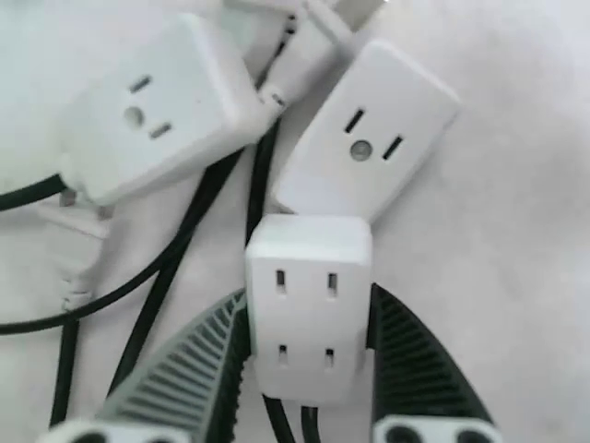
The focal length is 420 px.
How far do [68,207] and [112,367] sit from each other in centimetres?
5.4

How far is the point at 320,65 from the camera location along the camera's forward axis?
10.4 cm

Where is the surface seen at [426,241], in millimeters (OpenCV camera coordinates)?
(39, 7, 117)

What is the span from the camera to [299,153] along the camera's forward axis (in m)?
0.107

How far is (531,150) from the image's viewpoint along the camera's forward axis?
0.355 ft

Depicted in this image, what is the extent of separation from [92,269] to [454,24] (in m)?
0.118

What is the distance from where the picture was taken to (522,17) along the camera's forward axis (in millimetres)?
100

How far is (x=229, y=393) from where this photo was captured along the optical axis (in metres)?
0.092

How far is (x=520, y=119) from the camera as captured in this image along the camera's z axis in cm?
10.6

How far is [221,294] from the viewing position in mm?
126

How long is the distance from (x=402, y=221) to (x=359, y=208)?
1.5 cm

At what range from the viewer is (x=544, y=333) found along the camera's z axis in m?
0.123

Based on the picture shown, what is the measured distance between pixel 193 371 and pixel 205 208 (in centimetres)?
4.5

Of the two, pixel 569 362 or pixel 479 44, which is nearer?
pixel 479 44

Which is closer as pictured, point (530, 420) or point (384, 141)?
point (384, 141)

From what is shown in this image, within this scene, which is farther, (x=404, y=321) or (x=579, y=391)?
(x=579, y=391)

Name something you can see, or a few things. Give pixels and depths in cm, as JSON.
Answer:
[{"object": "white outlet block", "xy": [309, 341], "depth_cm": 10.9}]

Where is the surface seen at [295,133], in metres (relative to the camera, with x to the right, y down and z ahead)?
(0.003, -0.023, 0.117)
